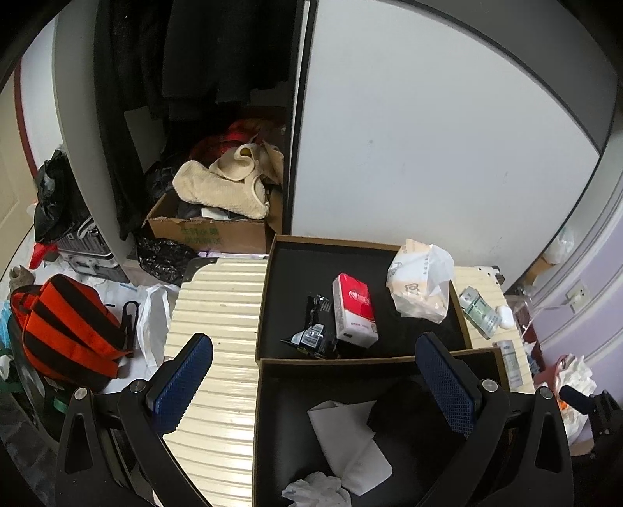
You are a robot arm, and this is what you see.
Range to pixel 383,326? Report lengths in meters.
about 0.334 m

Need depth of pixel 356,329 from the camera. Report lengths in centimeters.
about 26.2 cm

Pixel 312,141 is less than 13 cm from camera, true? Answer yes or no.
no

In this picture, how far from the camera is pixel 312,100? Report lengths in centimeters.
about 26.6 cm

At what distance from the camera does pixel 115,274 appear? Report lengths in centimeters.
about 57.4 cm

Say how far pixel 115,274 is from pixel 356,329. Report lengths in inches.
about 29.9 in

